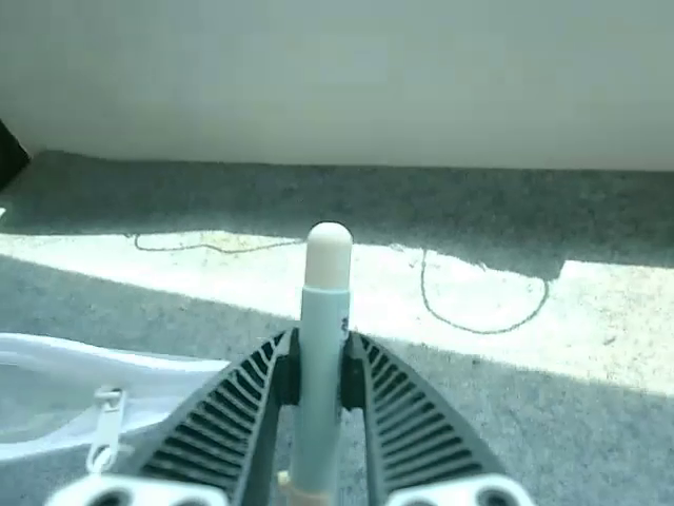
distance from camera to the spot at (161, 488): 2.8 inches
estimated 3D distance, the spot at (329, 65) to the spot at (356, 178): 4.4 inches
the spot at (393, 416)–the spot at (161, 488) distance: 1.7 inches
nearer the camera, the spot at (393, 416) or the spot at (523, 69): the spot at (393, 416)
the spot at (523, 69) to the spot at (607, 58) straight line: 2.3 inches
farther from viewpoint the spot at (356, 178) vs the spot at (607, 58): the spot at (356, 178)
the spot at (329, 65) z distance from camera: 17.1 inches
